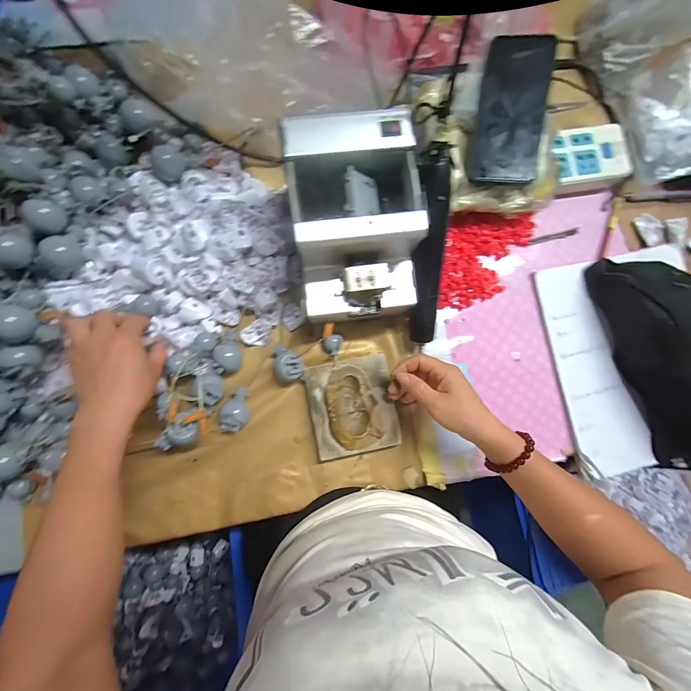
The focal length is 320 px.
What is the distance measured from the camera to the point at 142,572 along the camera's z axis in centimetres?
66.5

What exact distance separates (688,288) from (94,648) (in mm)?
761

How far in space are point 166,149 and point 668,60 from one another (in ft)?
2.50

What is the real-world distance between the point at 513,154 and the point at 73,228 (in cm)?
52.0

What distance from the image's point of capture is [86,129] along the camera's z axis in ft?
1.28

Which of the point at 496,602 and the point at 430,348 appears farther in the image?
the point at 430,348

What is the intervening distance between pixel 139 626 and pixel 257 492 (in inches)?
20.12

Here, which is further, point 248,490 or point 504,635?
point 248,490

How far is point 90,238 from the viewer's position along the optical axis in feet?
1.22

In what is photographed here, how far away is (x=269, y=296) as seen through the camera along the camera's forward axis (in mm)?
411

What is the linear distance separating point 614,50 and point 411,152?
0.47 metres

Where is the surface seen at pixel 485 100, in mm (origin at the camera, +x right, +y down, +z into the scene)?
(174, -303, 400)

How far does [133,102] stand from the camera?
39.6cm

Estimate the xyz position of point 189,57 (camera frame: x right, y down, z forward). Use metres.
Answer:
(-0.199, -0.368, 0.413)

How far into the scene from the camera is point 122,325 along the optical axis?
33.7 cm

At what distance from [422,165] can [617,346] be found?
1.230 feet

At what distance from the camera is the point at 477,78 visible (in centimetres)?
40.5

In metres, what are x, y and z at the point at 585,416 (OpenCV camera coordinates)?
(0.329, 0.098, 0.443)

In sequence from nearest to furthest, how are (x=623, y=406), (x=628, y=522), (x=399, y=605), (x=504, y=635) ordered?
(x=504, y=635), (x=399, y=605), (x=628, y=522), (x=623, y=406)

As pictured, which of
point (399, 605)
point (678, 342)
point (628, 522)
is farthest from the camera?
point (678, 342)

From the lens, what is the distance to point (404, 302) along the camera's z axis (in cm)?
36.5

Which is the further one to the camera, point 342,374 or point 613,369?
point 613,369

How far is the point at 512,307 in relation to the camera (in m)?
0.46
